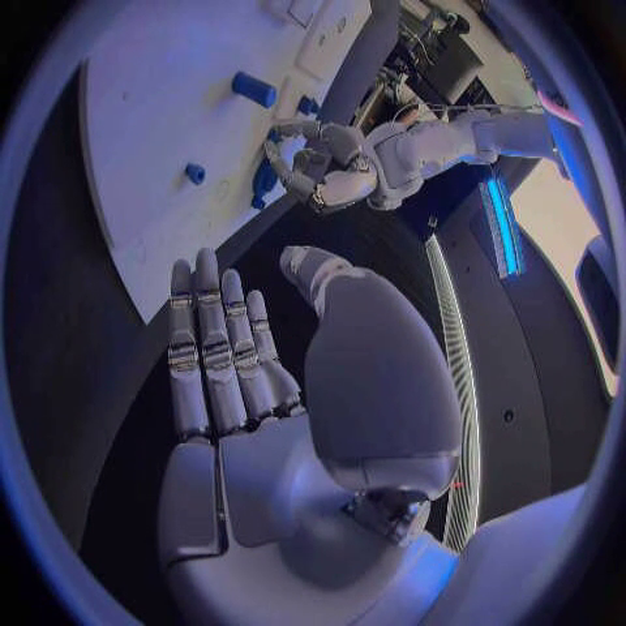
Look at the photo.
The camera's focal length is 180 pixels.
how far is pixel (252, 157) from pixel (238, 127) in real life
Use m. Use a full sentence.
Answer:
The distance from pixel (238, 127) to pixel (252, 157) is 0.062 m.
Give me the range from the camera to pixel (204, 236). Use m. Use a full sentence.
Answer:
Pixel (204, 236) is at a depth of 0.201 m.
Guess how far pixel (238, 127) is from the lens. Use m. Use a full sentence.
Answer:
From where the picture was taken, pixel (238, 127) is about 0.139 m away.
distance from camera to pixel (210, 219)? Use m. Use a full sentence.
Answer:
Seen from the camera, pixel (210, 219) lies at a depth of 0.197 m.
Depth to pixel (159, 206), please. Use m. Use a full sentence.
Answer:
Seen from the camera, pixel (159, 206) lies at a depth of 0.109 m.
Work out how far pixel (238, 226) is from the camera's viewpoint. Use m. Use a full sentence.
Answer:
Pixel (238, 226) is at a depth of 0.282 m.
